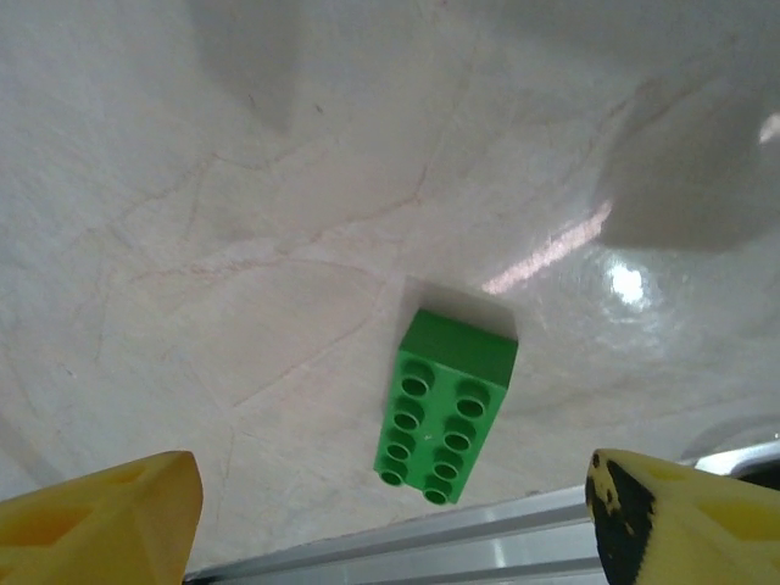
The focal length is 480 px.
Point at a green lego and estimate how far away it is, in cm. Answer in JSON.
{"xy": [453, 366], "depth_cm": 13.0}
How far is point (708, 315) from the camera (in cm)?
11.4
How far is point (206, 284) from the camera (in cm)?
17.6
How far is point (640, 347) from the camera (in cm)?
12.6
